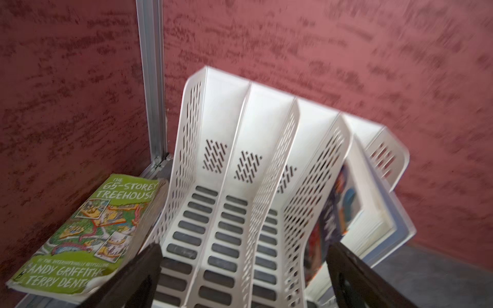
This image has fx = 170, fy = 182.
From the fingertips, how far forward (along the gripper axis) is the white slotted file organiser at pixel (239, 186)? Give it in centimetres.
29.5

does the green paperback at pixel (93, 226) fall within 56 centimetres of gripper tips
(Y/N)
Y

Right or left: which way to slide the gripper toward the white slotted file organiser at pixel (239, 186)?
left

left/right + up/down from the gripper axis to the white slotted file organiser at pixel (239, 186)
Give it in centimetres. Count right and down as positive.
-1.2, 18.4

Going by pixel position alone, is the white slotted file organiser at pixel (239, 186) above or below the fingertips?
above

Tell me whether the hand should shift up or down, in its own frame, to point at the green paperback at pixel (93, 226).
down

